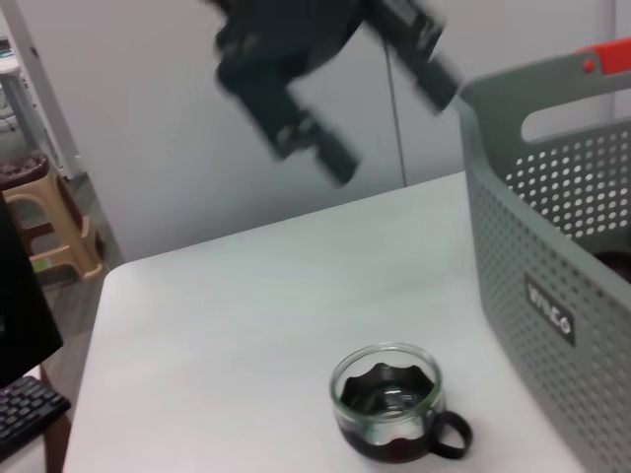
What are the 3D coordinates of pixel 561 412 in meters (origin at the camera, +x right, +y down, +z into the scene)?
(0.142, 0.103, 0.358)

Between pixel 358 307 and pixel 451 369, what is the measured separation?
11.9 centimetres

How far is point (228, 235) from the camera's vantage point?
31.03 inches

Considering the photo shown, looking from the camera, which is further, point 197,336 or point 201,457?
point 197,336

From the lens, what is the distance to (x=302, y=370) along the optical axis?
49.1 cm

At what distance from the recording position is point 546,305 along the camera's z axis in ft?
1.11

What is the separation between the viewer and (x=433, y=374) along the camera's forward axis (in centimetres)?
39.9

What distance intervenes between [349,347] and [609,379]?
24.2cm

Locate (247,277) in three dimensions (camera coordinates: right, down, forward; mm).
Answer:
(-79, 41, 641)

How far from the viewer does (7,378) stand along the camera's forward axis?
75.7 centimetres

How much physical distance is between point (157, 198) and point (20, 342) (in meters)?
0.25

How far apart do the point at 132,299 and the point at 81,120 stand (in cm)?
22.2

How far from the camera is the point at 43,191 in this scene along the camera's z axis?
2222mm

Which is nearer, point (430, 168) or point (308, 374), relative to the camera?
point (308, 374)

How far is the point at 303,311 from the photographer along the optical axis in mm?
563

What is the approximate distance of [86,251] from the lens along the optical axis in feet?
7.67

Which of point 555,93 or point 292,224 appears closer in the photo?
point 555,93
